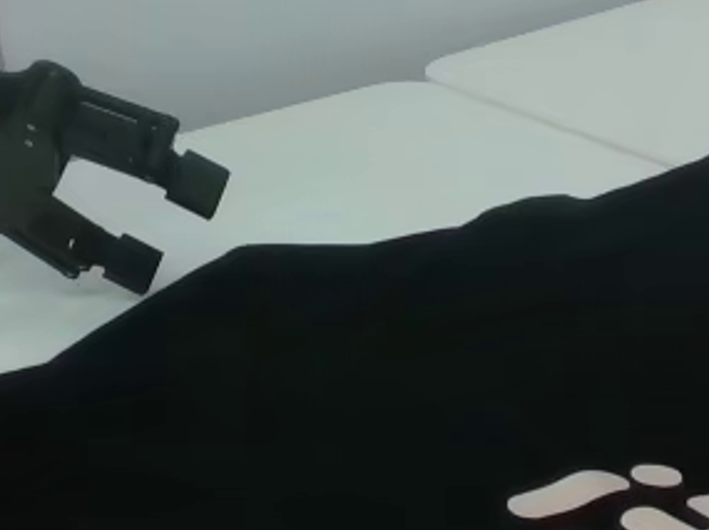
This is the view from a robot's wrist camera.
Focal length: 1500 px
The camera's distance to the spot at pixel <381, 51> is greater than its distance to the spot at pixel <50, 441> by 42.0 cm.
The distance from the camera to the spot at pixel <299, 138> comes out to 75.0 cm.
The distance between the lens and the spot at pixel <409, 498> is 42.4 cm.
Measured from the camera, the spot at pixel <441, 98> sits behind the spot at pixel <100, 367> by 27.4 cm.
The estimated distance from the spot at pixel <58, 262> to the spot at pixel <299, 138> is 21.2 cm.
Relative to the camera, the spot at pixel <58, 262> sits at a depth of 56.6 cm.
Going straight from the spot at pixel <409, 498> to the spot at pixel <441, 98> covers 39.3 cm.
